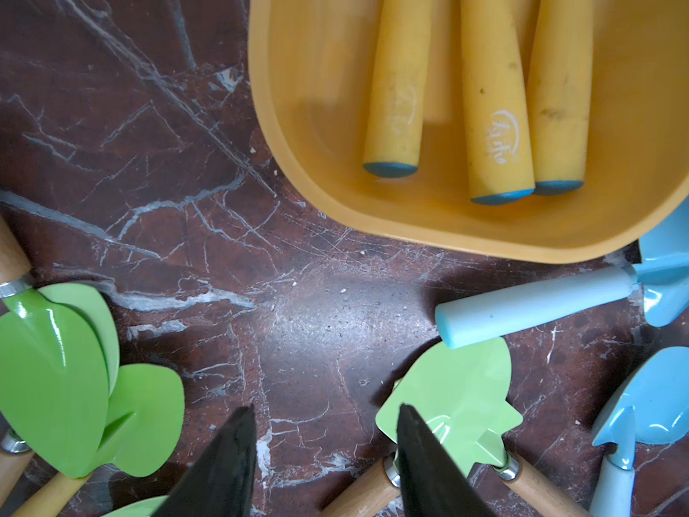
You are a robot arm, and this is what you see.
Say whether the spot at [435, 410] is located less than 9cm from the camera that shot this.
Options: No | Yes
No
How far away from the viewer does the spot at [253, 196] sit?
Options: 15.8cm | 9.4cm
15.8cm
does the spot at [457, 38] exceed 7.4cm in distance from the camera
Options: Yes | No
Yes
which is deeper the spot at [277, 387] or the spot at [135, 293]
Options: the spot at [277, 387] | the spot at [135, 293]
the spot at [277, 387]
